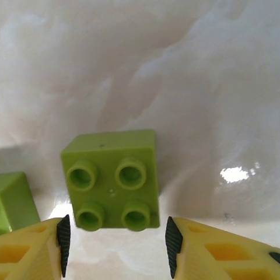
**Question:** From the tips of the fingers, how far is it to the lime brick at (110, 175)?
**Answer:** 29 millimeters

